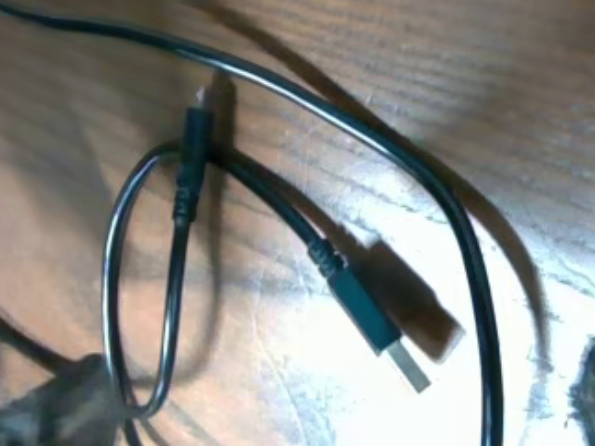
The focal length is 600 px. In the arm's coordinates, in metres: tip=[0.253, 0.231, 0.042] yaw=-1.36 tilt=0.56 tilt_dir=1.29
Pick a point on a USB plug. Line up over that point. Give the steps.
USB plug: at (368, 311)
Where the gripper would land: (441, 311)
Offset right in the image ≈ -0.014 m
Offset up in the image ≈ 0.001 m
Image right, in the arm's axes = (cos(yaw), sin(yaw)) = (cos(-1.36), sin(-1.36)) = (0.209, -0.978)
Image up, in the arm's axes = (-sin(yaw), cos(yaw)) = (0.978, 0.209)
Move = offset right × image right + offset up × image up = -0.014 × (0.209, -0.978) + 0.001 × (0.978, 0.209) = (-0.002, 0.014) m
New position = tip + move = (0.253, 0.231) + (-0.002, 0.014) = (0.251, 0.245) m
Length of the move = √((-0.002)² + 0.014²) = 0.014 m
Lined up before the move (within 0.02 m)? 0.014 < 0.02, so yes
